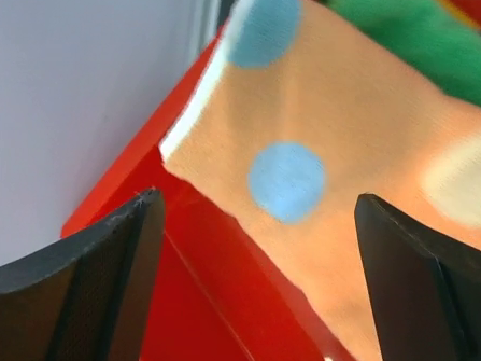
1. Is my end effector aligned on the green towel @ (x=401, y=17) inside 0.047 m? Return a boolean.
False
2. how far ahead along the gripper direction is the green towel @ (x=401, y=17)
0.080 m.
